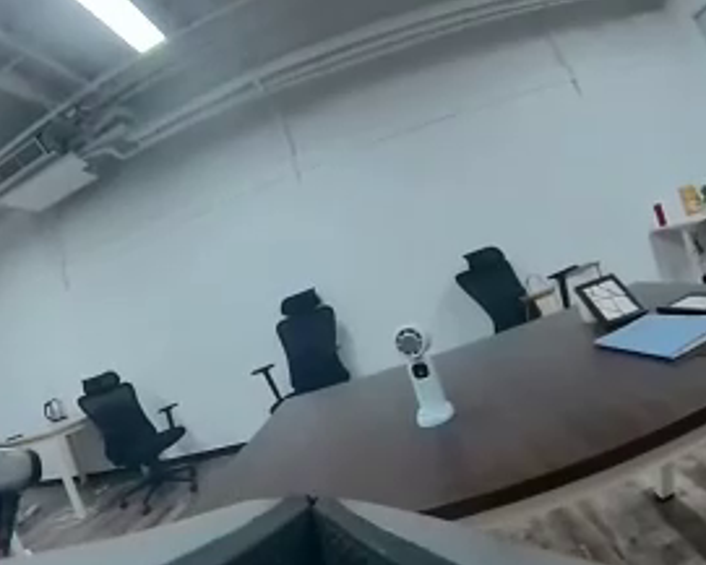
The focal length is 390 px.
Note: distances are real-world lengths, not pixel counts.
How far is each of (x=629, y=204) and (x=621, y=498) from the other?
2546 millimetres

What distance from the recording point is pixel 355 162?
316.7 cm

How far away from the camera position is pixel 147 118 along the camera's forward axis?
3101 mm

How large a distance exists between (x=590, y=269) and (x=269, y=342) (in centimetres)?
262.1

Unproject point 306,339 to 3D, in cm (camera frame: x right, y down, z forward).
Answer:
(-35.8, 44.0, 298.6)

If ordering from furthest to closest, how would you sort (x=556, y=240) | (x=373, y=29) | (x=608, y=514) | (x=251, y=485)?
(x=556, y=240) > (x=373, y=29) > (x=608, y=514) > (x=251, y=485)

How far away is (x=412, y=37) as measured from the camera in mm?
2782

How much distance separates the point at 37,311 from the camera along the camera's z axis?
3.44 meters

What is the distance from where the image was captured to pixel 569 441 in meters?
0.45

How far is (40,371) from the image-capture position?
11.213ft

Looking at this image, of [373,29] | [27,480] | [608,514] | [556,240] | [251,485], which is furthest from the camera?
[556,240]

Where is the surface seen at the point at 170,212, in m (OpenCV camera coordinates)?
(-1.635, -0.651, 3.316)

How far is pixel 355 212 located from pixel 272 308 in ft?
3.42

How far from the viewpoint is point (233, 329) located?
322.9 cm

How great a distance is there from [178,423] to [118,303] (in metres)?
1.27

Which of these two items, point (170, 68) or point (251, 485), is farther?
point (170, 68)

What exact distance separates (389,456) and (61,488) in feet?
14.68

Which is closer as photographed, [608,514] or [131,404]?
[608,514]

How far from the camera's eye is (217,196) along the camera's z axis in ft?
10.75

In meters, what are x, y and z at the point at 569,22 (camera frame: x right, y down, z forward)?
(1.973, -2.339, 3.022)

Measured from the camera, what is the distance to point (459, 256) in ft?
10.01

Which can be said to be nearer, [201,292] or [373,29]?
[373,29]

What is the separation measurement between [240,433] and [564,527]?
272.0 cm
